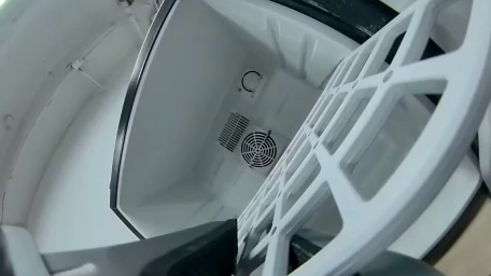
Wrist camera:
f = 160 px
**need width of the small round fan grille near (257, 148)**
Around 7.9 cm

**Work out how far the small round fan grille near (257, 148) is from the camera's viewpoint.**
Around 35.1 cm

